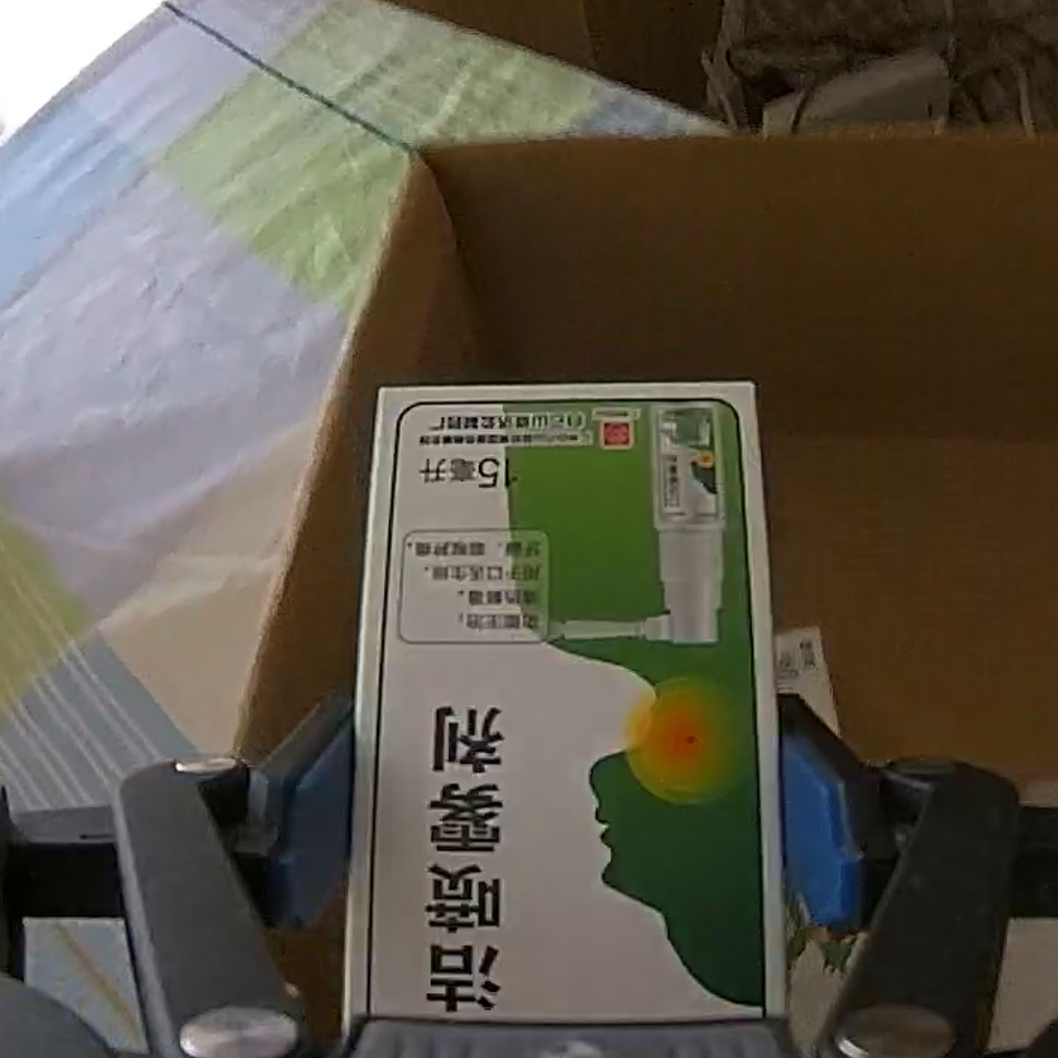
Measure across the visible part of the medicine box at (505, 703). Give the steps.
Real span ≈ 5.3 cm
Edges: (357, 703), (775, 703)
Span in the image = 775 - 357 = 418 px
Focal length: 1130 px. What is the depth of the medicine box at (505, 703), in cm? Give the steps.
Distance = focal length * real span / span in the image = 1130 * 5.3 / 418 = 14.3 cm
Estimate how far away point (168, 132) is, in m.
0.500
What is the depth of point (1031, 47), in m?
0.728
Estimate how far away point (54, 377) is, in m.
0.430
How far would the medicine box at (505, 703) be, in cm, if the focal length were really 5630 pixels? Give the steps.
Distance = focal length * real span / span in the image = 5630 * 5.3 / 418 = 71.4 cm
